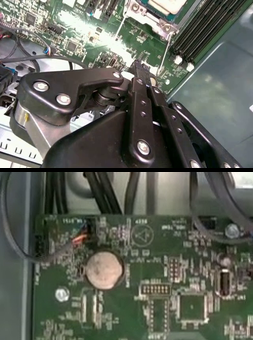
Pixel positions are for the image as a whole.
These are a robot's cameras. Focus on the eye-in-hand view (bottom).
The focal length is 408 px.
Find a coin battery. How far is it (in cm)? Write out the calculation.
Position in the image: (105, 269)
Endpoints: (89, 257), (117, 281)
Apparent size = sqrt((117 - 89)**2 + (281 - 257)**2) = 37 px
Actual size ~ 2.0 cm
Depth = focal length * actual size / apparent size = 408 * 2.0 / 37 = 22.1 cm
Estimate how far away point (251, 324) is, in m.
0.23
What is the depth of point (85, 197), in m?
0.24
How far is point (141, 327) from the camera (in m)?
0.23
